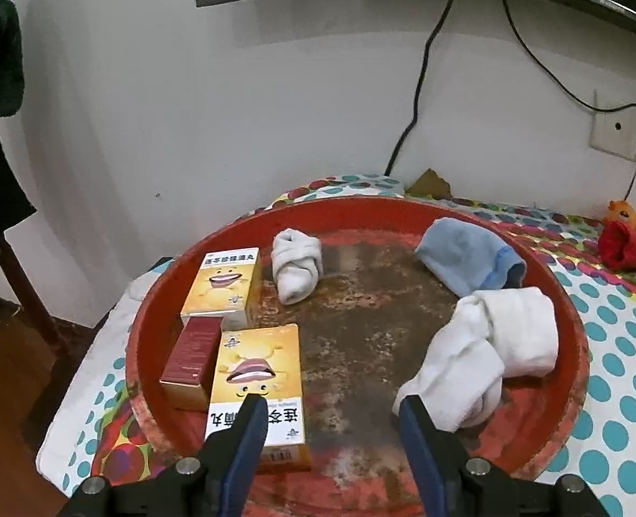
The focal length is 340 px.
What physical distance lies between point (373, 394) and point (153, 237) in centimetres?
64.5

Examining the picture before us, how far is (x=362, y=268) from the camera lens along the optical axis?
0.304 metres

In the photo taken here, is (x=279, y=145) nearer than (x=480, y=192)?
No

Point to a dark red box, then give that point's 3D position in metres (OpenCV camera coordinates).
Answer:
[192,362], at (-0.076, 0.060, 0.184)

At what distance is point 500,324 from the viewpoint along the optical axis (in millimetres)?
172

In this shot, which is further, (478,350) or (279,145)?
(279,145)

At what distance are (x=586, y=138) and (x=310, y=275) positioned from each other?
41.9 cm

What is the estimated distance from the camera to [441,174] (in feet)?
1.438

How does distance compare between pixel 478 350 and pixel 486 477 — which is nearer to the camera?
pixel 486 477

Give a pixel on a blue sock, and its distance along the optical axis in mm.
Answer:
(471, 254), 248 mm

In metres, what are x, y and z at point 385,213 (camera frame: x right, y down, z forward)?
(0.072, -0.049, 0.351)

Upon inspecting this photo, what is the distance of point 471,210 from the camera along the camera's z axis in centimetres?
40.1

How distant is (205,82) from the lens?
1.509ft

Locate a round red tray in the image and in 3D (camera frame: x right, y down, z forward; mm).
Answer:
[549, 420], at (125, 82, 131)

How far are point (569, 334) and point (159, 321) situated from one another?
0.292 metres

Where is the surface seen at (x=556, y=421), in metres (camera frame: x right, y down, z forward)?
(0.119, 0.076, 0.119)

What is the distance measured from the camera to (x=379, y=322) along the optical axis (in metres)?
0.242

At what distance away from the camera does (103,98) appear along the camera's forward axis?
0.516 metres

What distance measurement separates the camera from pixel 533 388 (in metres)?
0.170

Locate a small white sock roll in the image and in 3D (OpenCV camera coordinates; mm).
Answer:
(297, 262), at (-17, 3, 268)

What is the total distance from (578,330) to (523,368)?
0.050m
